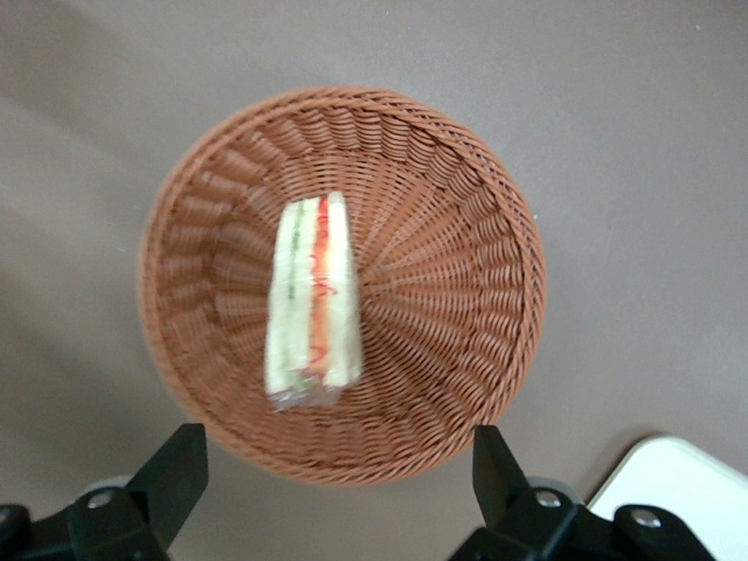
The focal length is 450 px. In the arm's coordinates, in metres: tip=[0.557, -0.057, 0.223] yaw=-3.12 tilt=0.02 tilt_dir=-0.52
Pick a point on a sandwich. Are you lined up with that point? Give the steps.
Sandwich: pixel (314, 298)
Where the gripper would land: (362, 330)
Offset right in the picture ~ -0.028 m
Offset up in the picture ~ 0.027 m
Picture right, in the arm's axes = (cos(yaw), sin(yaw)) = (cos(-3.12), sin(-3.12)) = (-1.000, -0.022)
Picture up, in the arm's axes = (-sin(yaw), cos(yaw)) = (0.022, -1.000)
Move = offset right * picture right + offset up * picture up = -0.028 * (-1.000, -0.022) + 0.027 * (0.022, -1.000) = (0.029, -0.026) m
Goal = tip + move = (0.557, -0.057) + (0.029, -0.026) = (0.586, -0.083) m
Distance to move = sqrt(0.029**2 + (-0.026)**2) = 0.039 m
Lined up (within 0.02 m)? 0.039 >= 0.02, so no
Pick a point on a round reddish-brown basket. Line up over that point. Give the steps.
Round reddish-brown basket: pixel (491, 234)
Where the gripper would land: (362, 330)
Offset right in the picture ~ 0.094 m
Offset up in the picture ~ 0.062 m
Picture right, in the arm's axes = (cos(yaw), sin(yaw)) = (cos(-3.12), sin(-3.12)) = (-1.000, -0.022)
Picture up, in the arm's axes = (-sin(yaw), cos(yaw)) = (0.022, -1.000)
Move = offset right * picture right + offset up * picture up = 0.094 * (-1.000, -0.022) + 0.062 * (0.022, -1.000) = (-0.093, -0.064) m
Goal = tip + move = (0.557, -0.057) + (-0.093, -0.064) = (0.464, -0.121) m
Distance to move = sqrt((-0.093)**2 + (-0.064)**2) = 0.113 m
Lined up already (within 0.02 m)? 0.113 >= 0.02, so no
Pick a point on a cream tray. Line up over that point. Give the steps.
Cream tray: pixel (684, 479)
Where the gripper would land: (362, 330)
Offset right in the picture ~ 0.282 m
Offset up in the picture ~ -0.159 m
Picture right, in the arm's axes = (cos(yaw), sin(yaw)) = (cos(-3.12), sin(-3.12)) = (-1.000, -0.022)
Picture up, in the arm's axes = (-sin(yaw), cos(yaw)) = (0.022, -1.000)
Move = offset right * picture right + offset up * picture up = 0.282 * (-1.000, -0.022) + (-0.159) * (0.022, -1.000) = (-0.285, 0.153) m
Goal = tip + move = (0.557, -0.057) + (-0.285, 0.153) = (0.272, 0.096) m
Distance to move = sqrt((-0.285)**2 + 0.153**2) = 0.323 m
Lined up already (within 0.02 m)? 0.323 >= 0.02, so no
